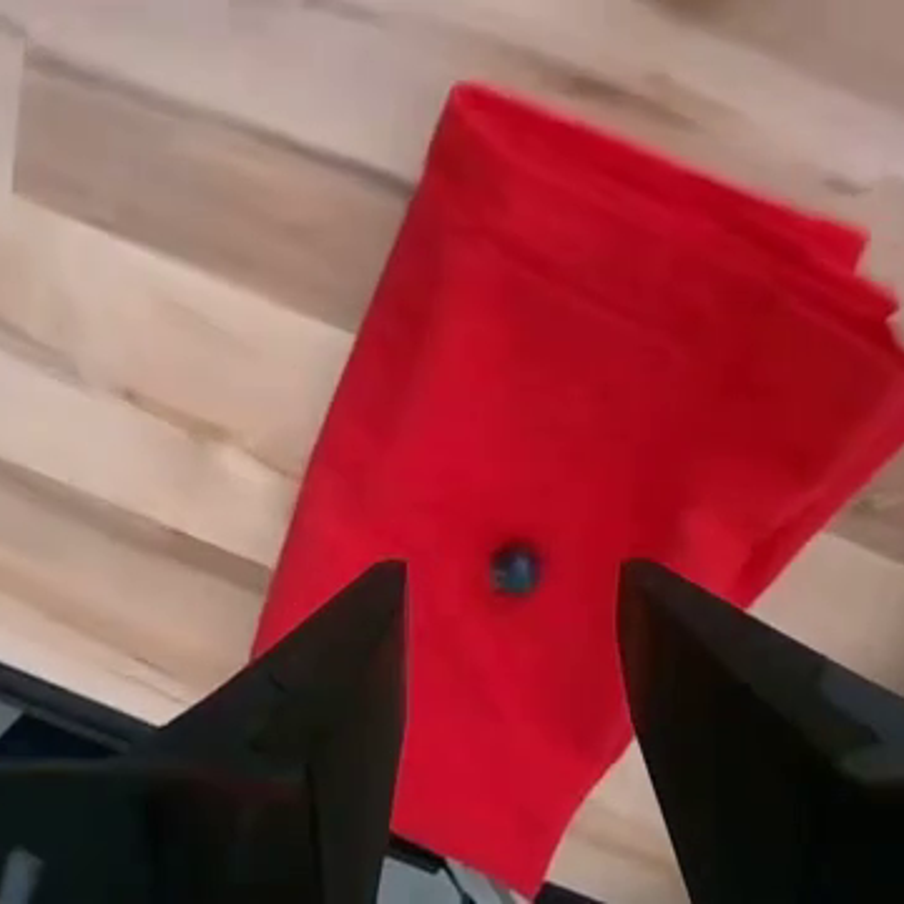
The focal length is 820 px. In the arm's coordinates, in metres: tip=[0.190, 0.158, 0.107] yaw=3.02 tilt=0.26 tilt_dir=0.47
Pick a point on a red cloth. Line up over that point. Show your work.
Red cloth: at (639, 387)
Where the gripper would land: (582, 327)
Error right in the image ≈ 0.015 m
Error up in the image ≈ -0.015 m
Image right, in the arm's axes = (cos(yaw), sin(yaw)) = (cos(3.02), sin(3.02)) = (-0.993, 0.121)
Image up, in the arm's axes = (-sin(yaw), cos(yaw)) = (-0.121, -0.993)
Move = error right * image right + error up * image up = 0.015 * (-0.993, 0.121) + (-0.015) * (-0.121, -0.993) = (-0.013, 0.017) m
New position = tip + move = (0.190, 0.158) + (-0.013, 0.017) = (0.177, 0.175) m
Distance to move = sqrt((-0.013)^2 + 0.017^2) = 0.021 m
Lined up already (within 0.02 m)? 0.021 >= 0.02, so no
